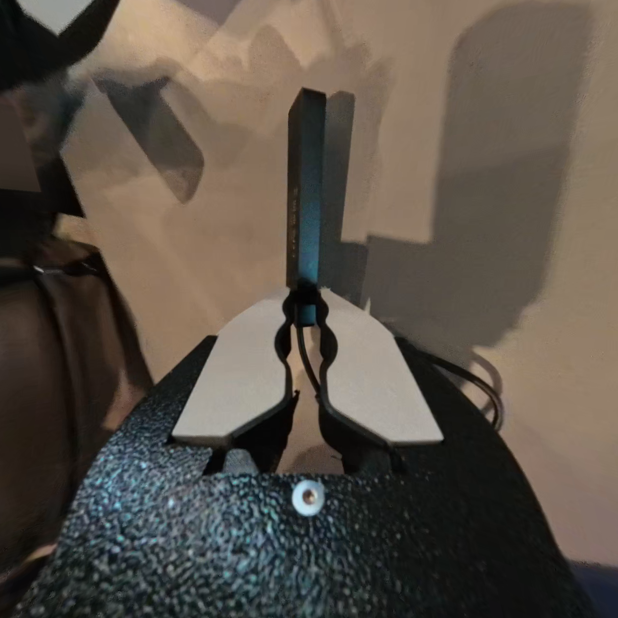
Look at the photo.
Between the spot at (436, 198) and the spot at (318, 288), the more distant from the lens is the spot at (318, 288).
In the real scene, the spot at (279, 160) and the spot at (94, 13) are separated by 99 mm, point to point.
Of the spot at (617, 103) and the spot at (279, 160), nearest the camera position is the spot at (617, 103).
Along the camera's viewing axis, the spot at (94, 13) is 119 mm out.
